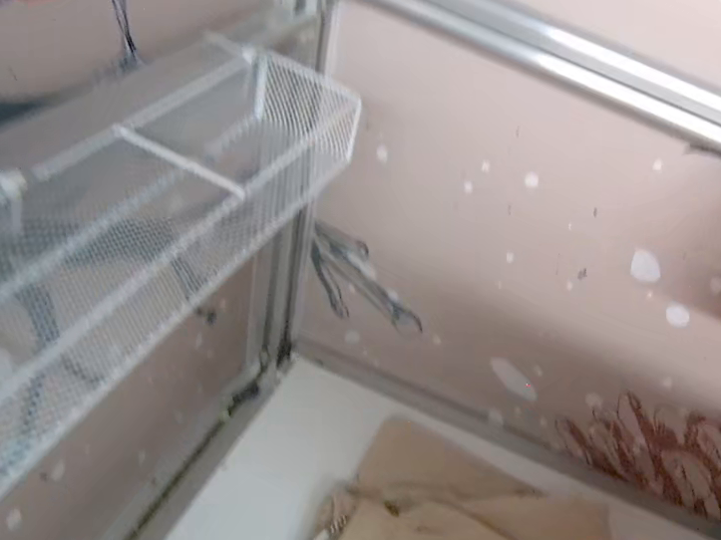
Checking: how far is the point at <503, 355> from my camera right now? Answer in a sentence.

It's roughly 28.5 in from the lens.

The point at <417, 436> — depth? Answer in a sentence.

That's 28.1 in.

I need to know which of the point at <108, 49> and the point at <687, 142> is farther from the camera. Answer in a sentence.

I think the point at <687, 142>.

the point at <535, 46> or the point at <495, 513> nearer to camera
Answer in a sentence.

The point at <535, 46> is closest.

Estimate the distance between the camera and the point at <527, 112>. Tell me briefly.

Somewhere near 22.4 in.

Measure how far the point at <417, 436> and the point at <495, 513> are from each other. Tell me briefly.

4.9 in

